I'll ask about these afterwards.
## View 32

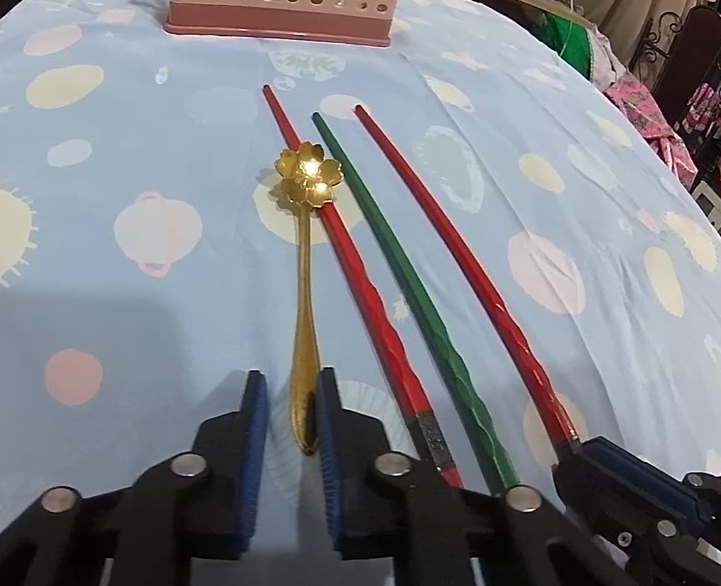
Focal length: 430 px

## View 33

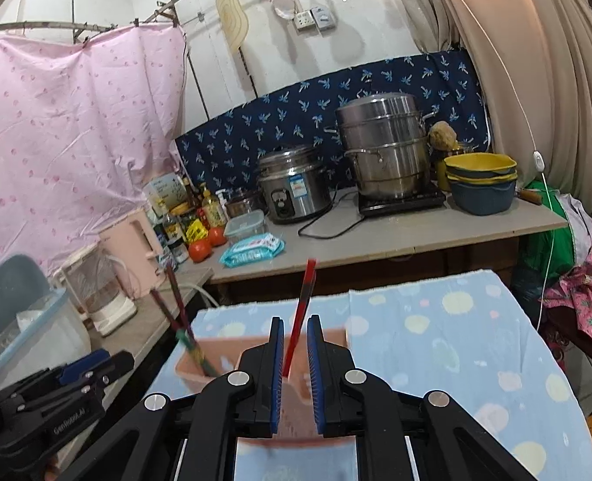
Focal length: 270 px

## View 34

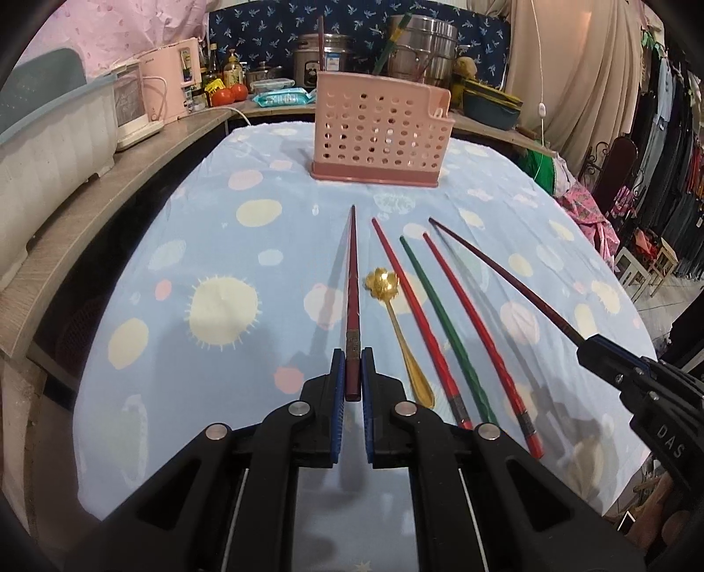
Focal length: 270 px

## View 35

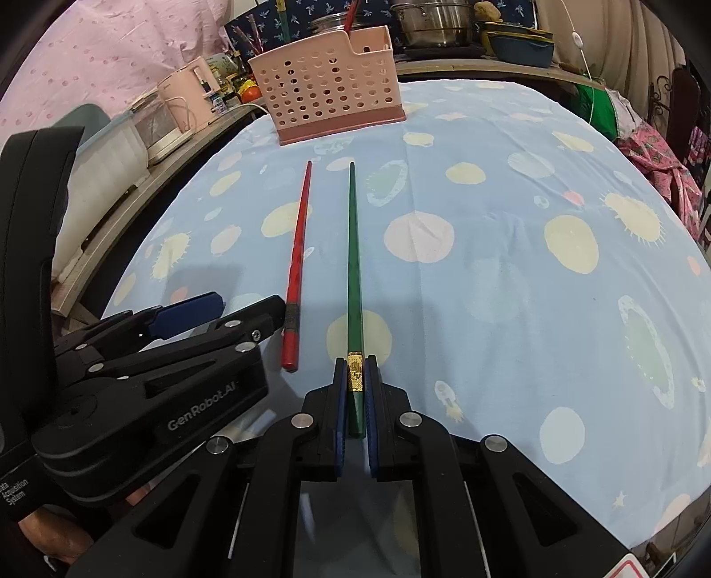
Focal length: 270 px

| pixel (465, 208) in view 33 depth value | 68 centimeters |
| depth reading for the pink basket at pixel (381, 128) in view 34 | 29 centimeters |
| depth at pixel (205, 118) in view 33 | 126 centimeters |
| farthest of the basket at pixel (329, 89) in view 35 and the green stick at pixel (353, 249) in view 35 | The basket |
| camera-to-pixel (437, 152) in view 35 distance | 23 centimeters |
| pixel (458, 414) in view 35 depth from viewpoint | 10 centimeters |
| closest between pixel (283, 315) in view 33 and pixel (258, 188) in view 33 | Pixel (283, 315) in view 33 |
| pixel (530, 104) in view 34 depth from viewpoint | 88 centimeters |
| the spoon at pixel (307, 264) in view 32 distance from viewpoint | 16 centimeters |
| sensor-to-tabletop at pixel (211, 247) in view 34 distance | 24 centimeters |
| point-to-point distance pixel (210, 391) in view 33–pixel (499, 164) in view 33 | 90 centimeters |
